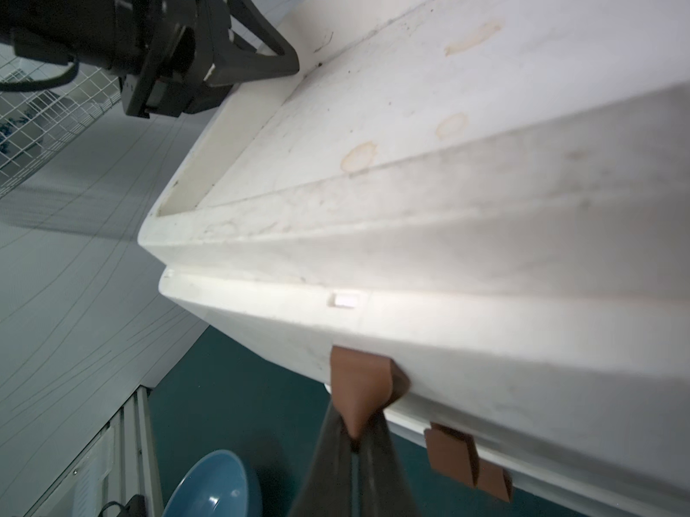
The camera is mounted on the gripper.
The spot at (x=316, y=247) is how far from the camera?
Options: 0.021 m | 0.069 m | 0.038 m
0.069 m

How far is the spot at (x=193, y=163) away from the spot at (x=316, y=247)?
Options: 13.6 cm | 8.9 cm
13.6 cm

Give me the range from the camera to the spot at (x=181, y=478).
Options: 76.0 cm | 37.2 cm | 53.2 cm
37.2 cm

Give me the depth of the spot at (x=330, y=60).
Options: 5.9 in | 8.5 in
8.5 in

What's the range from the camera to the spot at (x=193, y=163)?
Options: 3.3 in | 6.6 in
6.6 in

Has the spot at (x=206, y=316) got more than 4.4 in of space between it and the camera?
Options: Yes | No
Yes

